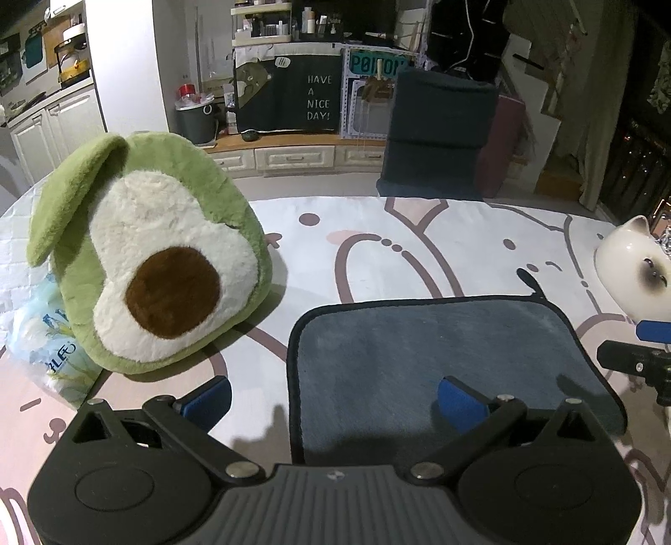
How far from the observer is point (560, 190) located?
203.8 cm

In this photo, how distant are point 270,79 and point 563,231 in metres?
1.695

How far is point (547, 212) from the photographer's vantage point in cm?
43.2

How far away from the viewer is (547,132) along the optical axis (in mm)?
1605

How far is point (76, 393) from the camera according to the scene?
0.621ft

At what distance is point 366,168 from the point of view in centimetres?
185.4

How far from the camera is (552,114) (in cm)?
148.3

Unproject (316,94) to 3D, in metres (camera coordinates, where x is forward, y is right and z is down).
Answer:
(1.500, -0.104, -1.216)

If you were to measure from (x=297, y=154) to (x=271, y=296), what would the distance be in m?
1.703

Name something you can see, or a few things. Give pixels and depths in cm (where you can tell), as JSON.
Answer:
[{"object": "plastic pack", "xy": [37, 340]}, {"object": "green avocado plush", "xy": [146, 256], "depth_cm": 17.9}, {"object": "grey-blue towel", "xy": [440, 348], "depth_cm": 25.1}]

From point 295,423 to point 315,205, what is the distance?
0.270 meters

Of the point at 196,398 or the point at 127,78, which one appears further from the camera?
the point at 127,78

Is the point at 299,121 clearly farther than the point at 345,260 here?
Yes

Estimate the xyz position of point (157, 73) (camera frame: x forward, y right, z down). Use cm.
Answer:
(113.8, -95.9, -126.0)

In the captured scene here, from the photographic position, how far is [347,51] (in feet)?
4.170

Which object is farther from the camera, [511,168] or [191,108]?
[511,168]

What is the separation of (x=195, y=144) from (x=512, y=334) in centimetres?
197.2

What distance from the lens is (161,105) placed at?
1298 millimetres
